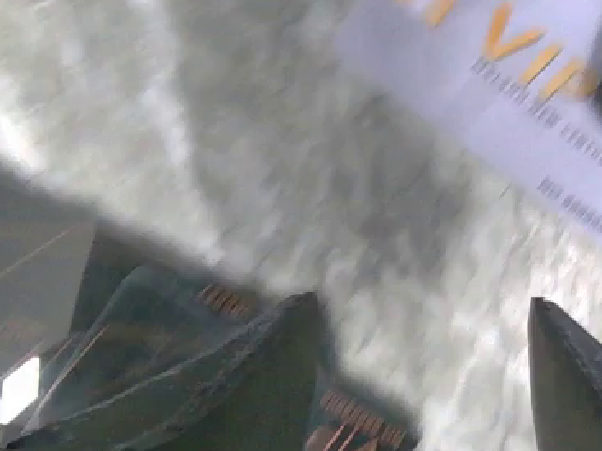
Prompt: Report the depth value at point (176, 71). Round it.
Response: About 17cm

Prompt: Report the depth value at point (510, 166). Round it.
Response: About 16cm

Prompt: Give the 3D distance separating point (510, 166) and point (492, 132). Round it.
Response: About 1cm

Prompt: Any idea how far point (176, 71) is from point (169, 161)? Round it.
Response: About 2cm

